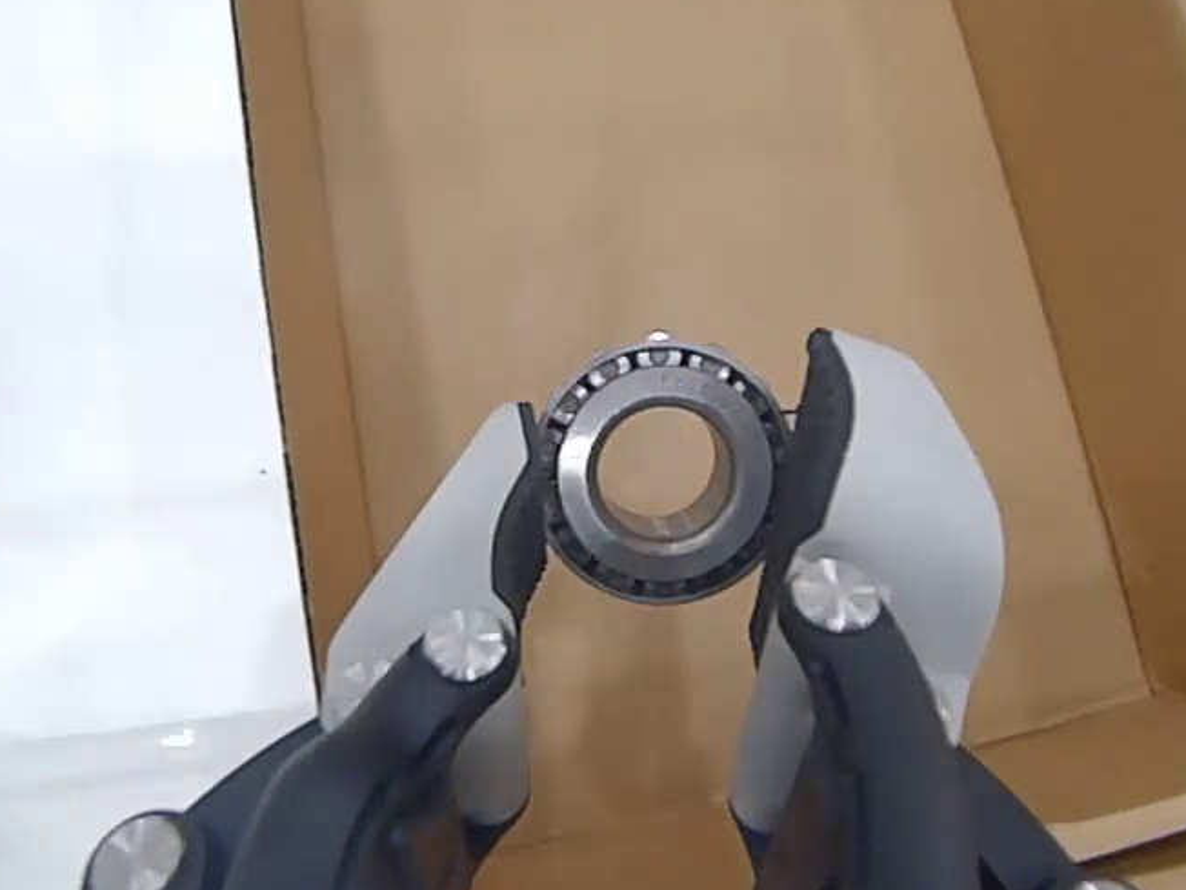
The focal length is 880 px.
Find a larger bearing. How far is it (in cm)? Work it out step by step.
Position in the image: (701, 546)
Edges: (633, 597), (682, 343)
Span in the image = sqrt((682 - 633)^2 + (597 - 343)^2) = 259 px
Real span: about 3.7 cm
Depth = focal length * real span / span in the image = 880 * 3.7 / 259 = 12.6 cm
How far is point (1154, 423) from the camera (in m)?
0.215
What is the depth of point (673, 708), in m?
0.220
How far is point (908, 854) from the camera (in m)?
0.064
